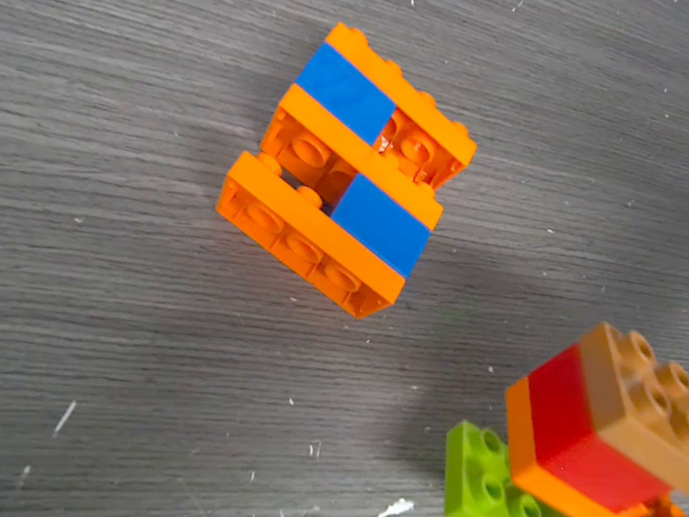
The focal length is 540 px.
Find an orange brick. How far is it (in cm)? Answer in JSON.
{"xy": [274, 211], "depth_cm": 16.3}
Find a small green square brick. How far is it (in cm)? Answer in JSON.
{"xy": [505, 516], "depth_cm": 16.3}
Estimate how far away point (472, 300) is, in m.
0.222
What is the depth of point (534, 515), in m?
0.164
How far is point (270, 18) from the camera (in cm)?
20.8
